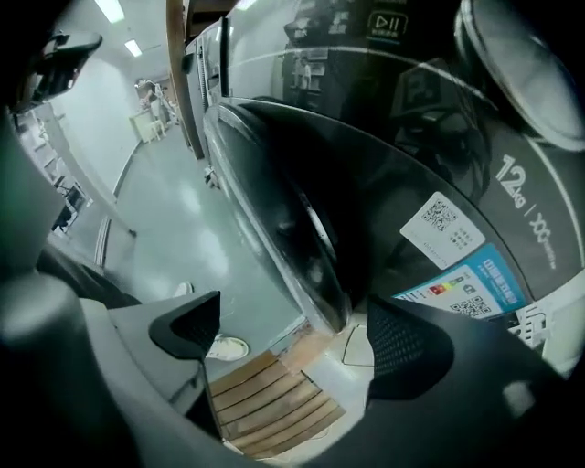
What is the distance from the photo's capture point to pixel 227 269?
0.693 m

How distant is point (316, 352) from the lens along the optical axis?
0.499 metres

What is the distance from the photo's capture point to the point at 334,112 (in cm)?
6.3

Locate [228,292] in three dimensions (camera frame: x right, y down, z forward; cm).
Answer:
(-32.2, 32.2, 62.7)

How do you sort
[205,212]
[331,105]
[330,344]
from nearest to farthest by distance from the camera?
[331,105], [330,344], [205,212]

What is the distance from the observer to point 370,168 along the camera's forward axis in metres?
0.067

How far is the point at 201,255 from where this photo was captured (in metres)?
0.725

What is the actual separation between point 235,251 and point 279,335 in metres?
0.493

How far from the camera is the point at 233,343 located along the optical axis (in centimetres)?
48.1

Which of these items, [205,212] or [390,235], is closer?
[390,235]

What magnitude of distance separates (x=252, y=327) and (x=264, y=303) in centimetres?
12.5

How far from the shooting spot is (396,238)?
2.90 inches

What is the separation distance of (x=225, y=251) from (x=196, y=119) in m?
0.843

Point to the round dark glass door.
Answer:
[305, 228]

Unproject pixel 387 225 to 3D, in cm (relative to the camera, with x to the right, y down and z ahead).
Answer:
(5.8, -0.2, 7.5)

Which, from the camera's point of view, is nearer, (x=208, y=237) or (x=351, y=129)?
(x=351, y=129)

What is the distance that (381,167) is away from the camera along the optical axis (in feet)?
0.203

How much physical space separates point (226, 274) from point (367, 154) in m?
0.783
